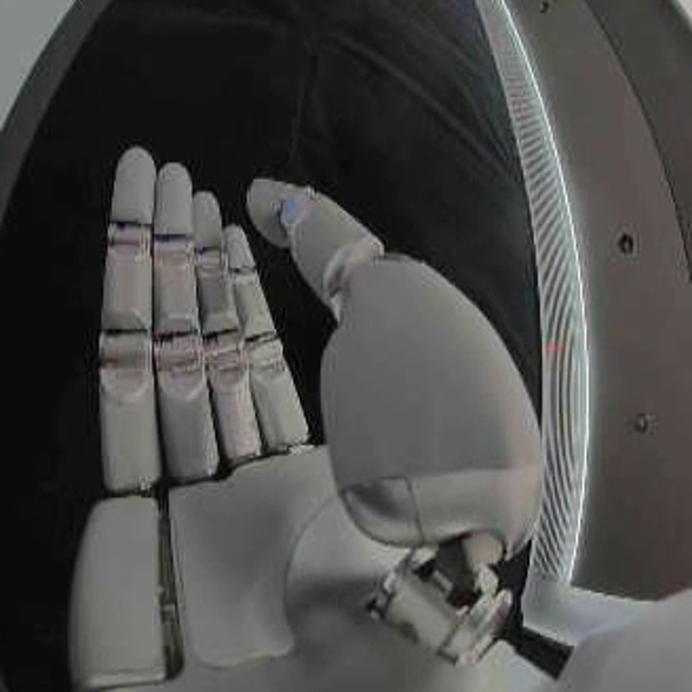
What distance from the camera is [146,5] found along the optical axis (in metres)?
0.372

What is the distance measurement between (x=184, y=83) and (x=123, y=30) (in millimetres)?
220

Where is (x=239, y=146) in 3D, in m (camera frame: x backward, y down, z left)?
(-0.513, -0.337, 0.224)

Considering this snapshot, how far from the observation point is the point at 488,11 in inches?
46.81

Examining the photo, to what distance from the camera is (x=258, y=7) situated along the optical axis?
0.527 metres

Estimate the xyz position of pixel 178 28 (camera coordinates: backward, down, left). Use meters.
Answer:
(-0.422, -0.602, 0.395)

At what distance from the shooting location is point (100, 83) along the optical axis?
33.9 centimetres

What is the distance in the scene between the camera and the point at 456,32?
3.298 feet

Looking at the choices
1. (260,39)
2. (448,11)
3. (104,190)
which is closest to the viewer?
(104,190)

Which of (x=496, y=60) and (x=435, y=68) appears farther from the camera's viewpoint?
(x=496, y=60)

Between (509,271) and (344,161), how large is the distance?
731mm

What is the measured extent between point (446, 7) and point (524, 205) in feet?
3.071

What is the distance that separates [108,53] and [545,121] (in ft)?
5.867

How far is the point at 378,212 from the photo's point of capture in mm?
694

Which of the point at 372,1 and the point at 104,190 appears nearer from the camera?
the point at 104,190

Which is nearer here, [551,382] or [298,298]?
[298,298]

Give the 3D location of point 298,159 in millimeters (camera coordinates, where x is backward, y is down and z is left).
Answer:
(-585, -341, 104)

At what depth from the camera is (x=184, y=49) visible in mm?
436

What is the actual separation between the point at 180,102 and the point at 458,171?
0.871 m

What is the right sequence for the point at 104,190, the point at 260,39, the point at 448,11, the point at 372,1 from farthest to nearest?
the point at 448,11 → the point at 372,1 → the point at 260,39 → the point at 104,190

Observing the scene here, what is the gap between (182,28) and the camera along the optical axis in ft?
1.405

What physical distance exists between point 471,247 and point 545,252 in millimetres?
523

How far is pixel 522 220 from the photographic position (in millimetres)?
1072
